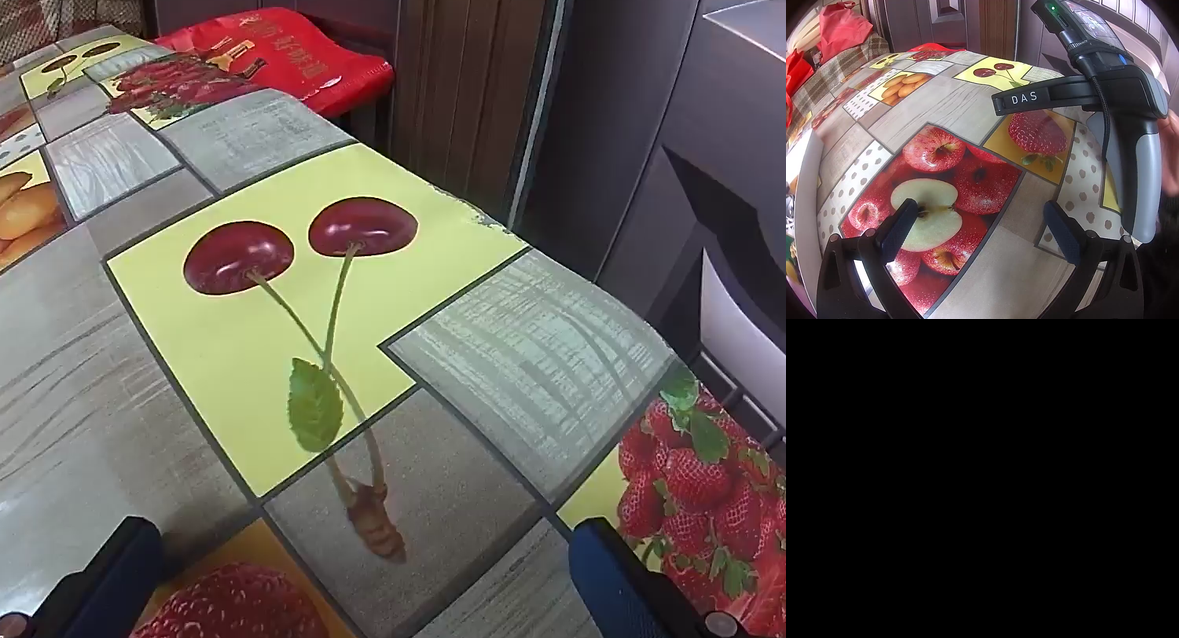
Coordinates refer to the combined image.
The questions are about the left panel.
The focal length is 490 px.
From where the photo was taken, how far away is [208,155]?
0.213 meters

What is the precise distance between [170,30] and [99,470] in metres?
0.741

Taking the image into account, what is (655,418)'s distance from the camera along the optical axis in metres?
0.128

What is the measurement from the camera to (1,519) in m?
0.095

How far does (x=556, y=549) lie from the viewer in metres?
0.104

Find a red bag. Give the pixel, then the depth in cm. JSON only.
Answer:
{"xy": [285, 55], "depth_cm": 56.6}

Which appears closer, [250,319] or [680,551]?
[680,551]

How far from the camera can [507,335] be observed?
145 millimetres

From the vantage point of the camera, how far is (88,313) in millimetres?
148

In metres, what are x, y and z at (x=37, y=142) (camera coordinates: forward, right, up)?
(0.241, -0.228, 0.125)

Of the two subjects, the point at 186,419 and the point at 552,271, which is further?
the point at 552,271

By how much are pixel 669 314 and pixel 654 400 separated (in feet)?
1.087

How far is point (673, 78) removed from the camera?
0.295 meters

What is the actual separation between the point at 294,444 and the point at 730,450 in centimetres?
13.2

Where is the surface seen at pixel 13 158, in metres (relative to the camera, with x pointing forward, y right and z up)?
(0.231, -0.242, 0.116)

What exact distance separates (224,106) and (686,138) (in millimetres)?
331

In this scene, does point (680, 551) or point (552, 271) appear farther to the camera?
point (552, 271)

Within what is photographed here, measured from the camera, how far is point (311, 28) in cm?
59.0
